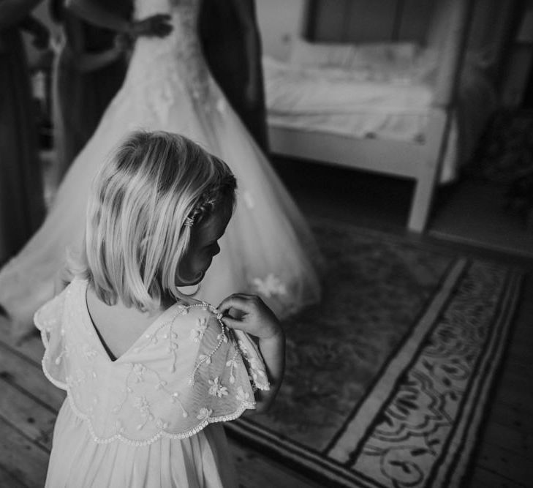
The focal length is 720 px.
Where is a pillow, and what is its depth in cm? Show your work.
Location: (352, 53)
Edge pixels: (290, 55), (417, 52)
Size in pixels = sqrt((417 - 290)^2 + (55 - 52)^2) = 127 px
True size ≈ 65.0 cm
Depth = focal length * true size / size in pixels = 720 * 65.0 / 127 = 368.5 cm
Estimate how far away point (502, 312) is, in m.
1.66
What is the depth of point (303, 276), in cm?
154.5
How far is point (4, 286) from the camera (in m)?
1.47
